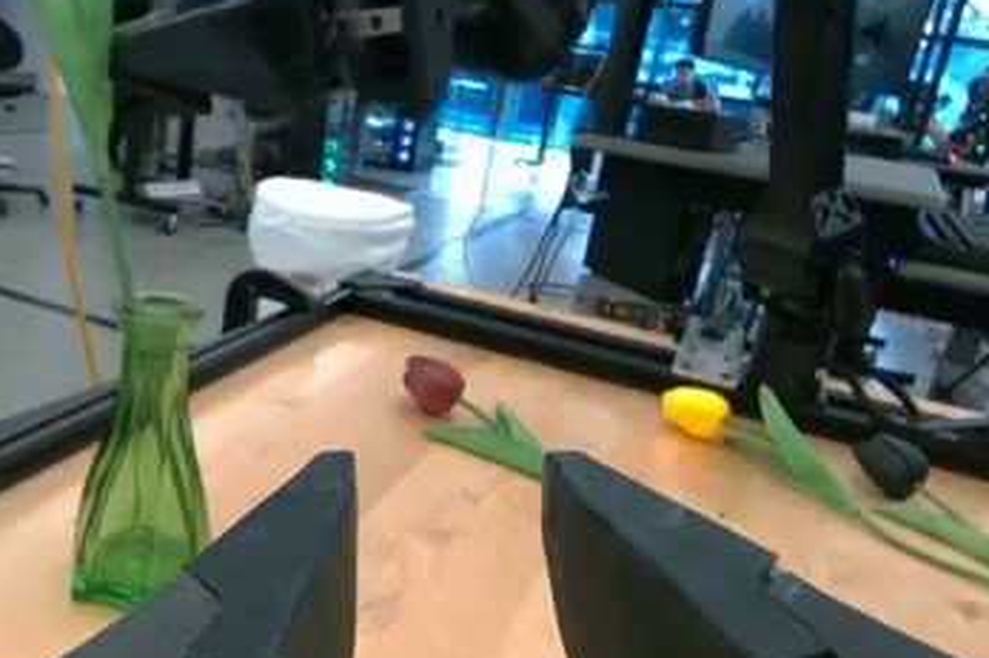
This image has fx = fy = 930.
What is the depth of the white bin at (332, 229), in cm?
274.3
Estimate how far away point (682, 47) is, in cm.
129.0
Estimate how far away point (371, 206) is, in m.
2.732
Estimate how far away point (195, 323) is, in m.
0.375
